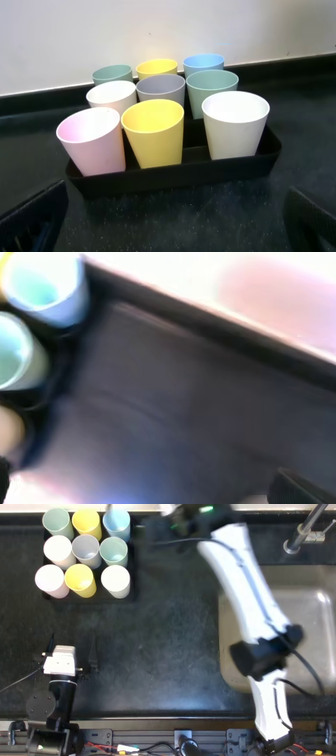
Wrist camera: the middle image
Along the camera's viewing axis, the tray at pixel (x=44, y=416) is 12.4 inches out.
Of the spot at (x=280, y=490) and the spot at (x=145, y=469), the more remote from the camera is the spot at (x=145, y=469).
Between the spot at (x=141, y=348) and the spot at (x=61, y=289), the one that comes first in depth is the spot at (x=61, y=289).
Relative to the camera, the spot at (x=43, y=288) sits at a depth of 10.9 inches.
As far as I can tell, the spot at (x=55, y=359) is 11.7 inches from the camera.
The distance from the camera to the spot at (x=304, y=476) is 13.0 inches.
